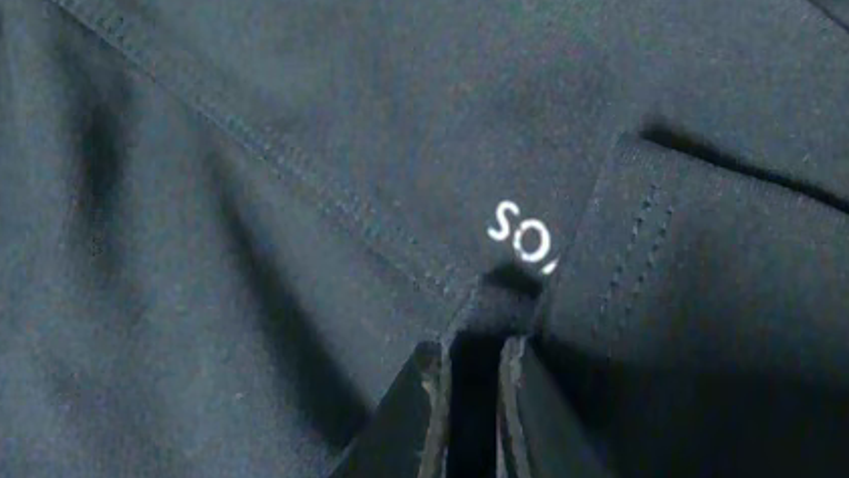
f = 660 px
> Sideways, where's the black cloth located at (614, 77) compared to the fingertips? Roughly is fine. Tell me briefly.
It comes to 0.02 m to the right.
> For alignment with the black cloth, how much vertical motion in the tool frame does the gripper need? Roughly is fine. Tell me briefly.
0.04 m up.
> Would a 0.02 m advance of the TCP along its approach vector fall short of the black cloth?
Yep
